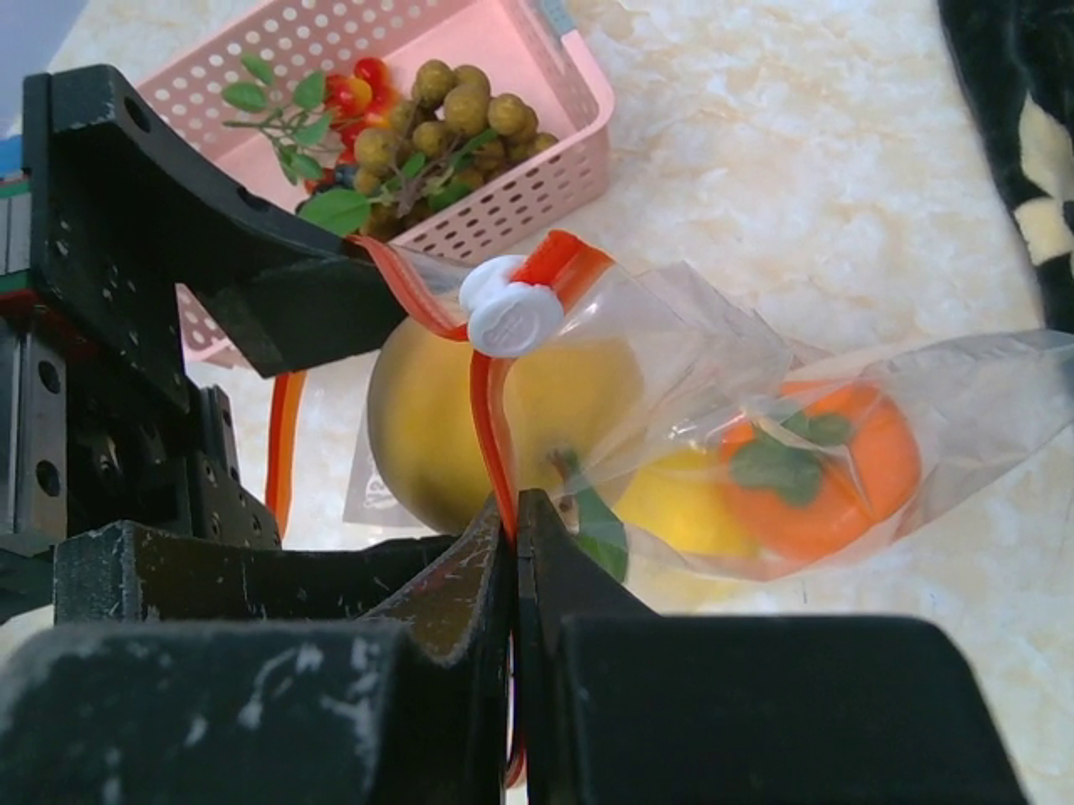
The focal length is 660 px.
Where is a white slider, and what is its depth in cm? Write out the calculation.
Pixel: (512, 317)
Edges: (473, 269), (536, 348)
Size in the image = √((536 - 473)² + (348 - 269)²) = 101 px
Real size ≈ 1.7 cm
Distance = focal length × real size / size in the image = 660 × 1.7 / 101 = 11.1 cm
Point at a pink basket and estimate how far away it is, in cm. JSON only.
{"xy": [524, 42], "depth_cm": 46.7}
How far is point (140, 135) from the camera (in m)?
0.136
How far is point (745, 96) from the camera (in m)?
0.429
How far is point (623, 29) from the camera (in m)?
0.458
